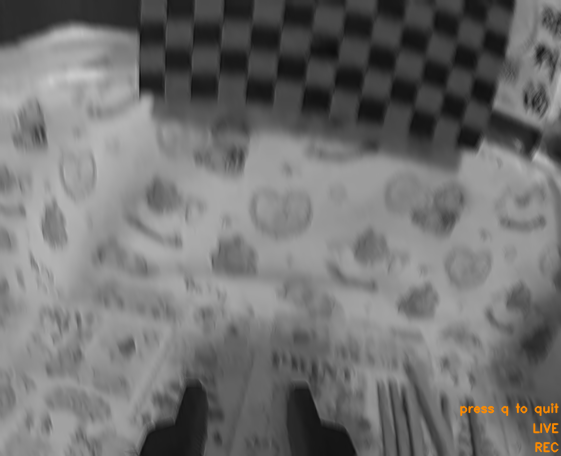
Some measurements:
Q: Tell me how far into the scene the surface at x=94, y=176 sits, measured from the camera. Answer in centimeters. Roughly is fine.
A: 21 cm.
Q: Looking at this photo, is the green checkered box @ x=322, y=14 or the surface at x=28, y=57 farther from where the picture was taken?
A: The surface at x=28, y=57.
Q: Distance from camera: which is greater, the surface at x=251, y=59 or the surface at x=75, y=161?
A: The surface at x=75, y=161.
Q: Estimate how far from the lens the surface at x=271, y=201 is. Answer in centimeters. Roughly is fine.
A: 22 cm.
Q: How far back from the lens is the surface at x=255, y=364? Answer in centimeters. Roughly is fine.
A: 21 cm.
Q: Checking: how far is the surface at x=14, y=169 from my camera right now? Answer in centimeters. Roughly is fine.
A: 21 cm.
